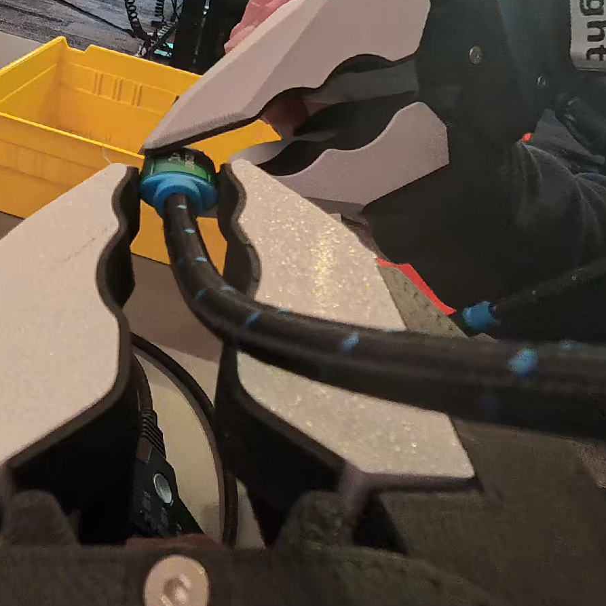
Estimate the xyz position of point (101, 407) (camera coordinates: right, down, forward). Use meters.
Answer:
(-0.026, 0.013, 0.069)

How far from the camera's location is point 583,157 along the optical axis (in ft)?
10.817

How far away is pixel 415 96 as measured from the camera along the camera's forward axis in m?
0.181

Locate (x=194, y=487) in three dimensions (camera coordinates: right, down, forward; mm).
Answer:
(-68, 104, 333)

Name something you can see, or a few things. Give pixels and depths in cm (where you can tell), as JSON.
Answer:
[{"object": "HDMI plug", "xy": [179, 167], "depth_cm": 12.4}, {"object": "yellow bin", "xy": [65, 126]}]

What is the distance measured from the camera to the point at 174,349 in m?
0.400

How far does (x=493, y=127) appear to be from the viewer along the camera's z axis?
0.203 meters

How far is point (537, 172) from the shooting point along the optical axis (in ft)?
1.163

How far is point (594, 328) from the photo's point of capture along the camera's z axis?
1.341ft

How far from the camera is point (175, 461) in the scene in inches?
13.35

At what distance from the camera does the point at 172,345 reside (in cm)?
40.3
